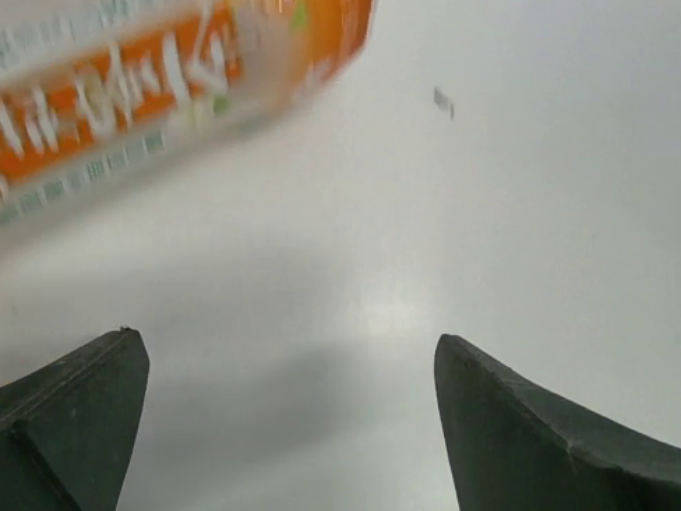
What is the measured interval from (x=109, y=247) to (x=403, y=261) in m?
0.103

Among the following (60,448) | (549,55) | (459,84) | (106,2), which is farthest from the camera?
(549,55)

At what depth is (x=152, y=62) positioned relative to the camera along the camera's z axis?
152mm

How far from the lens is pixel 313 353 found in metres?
0.200

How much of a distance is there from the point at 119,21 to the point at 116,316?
0.264 ft

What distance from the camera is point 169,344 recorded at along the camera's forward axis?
179 mm

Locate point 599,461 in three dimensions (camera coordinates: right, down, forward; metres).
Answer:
(0.031, 0.024, 0.072)

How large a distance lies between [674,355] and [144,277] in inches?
9.42

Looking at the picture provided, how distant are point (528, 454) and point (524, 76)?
0.219 meters

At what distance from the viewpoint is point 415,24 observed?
0.810ft

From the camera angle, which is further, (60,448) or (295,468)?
(295,468)

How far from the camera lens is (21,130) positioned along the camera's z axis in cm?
13.8

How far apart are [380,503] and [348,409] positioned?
0.033m

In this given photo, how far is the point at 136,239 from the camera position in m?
0.180

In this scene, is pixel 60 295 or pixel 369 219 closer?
pixel 60 295

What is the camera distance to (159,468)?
0.559 ft

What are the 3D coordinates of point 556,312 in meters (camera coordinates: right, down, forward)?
(0.088, 0.023, 0.253)

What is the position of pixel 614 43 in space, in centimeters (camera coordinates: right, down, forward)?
(13.3, -10.2, 30.4)

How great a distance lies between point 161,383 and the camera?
17.5cm

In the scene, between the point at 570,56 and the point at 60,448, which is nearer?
the point at 60,448

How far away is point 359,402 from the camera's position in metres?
0.204

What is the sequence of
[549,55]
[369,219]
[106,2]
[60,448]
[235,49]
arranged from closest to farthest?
[60,448] < [106,2] < [235,49] < [369,219] < [549,55]

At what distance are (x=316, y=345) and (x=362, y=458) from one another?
1.61 inches
